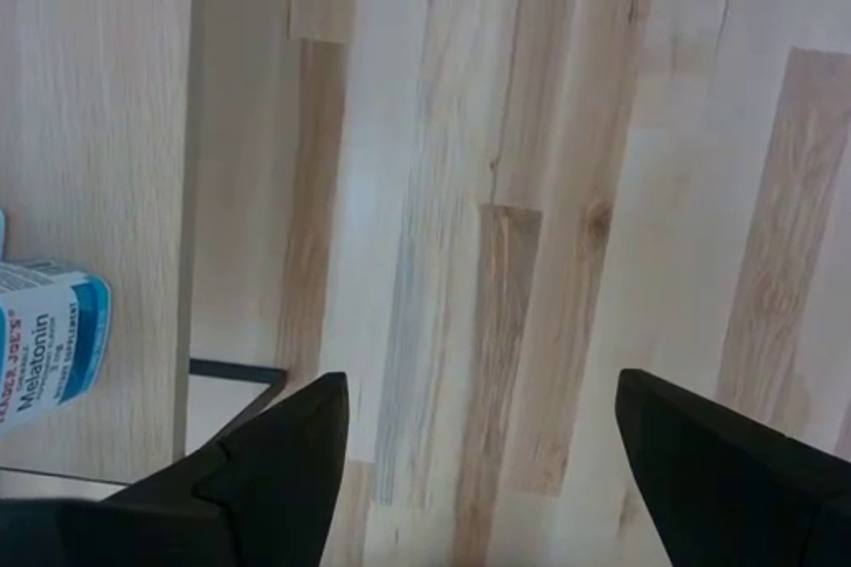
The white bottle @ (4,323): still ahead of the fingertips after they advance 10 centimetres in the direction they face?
No.
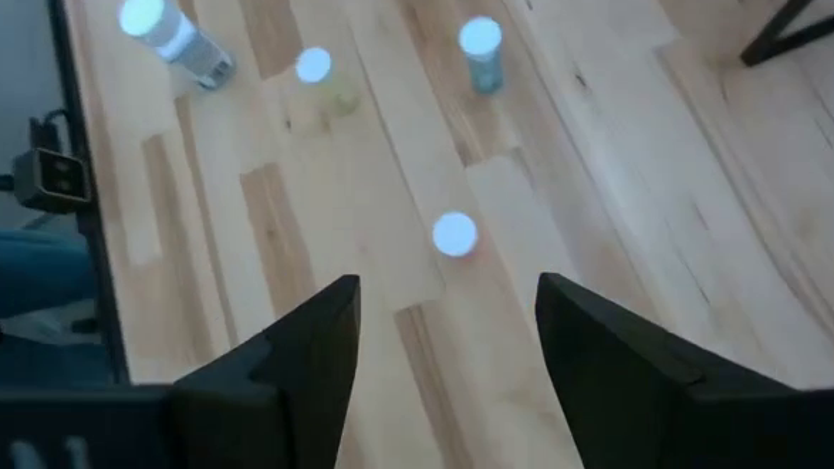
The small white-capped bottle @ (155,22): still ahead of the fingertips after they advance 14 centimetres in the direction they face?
Yes.
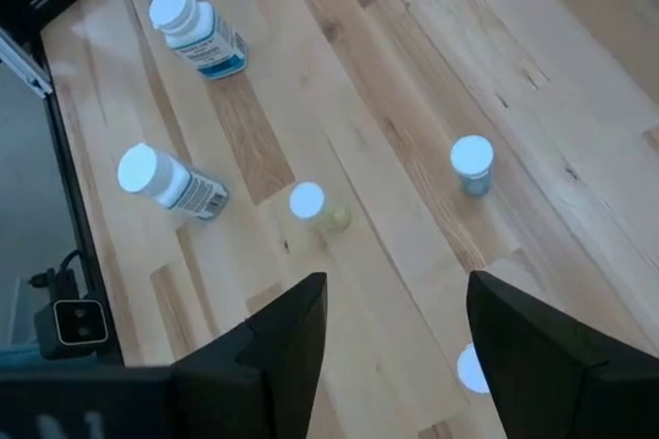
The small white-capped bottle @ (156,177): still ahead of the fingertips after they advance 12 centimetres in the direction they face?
Yes.
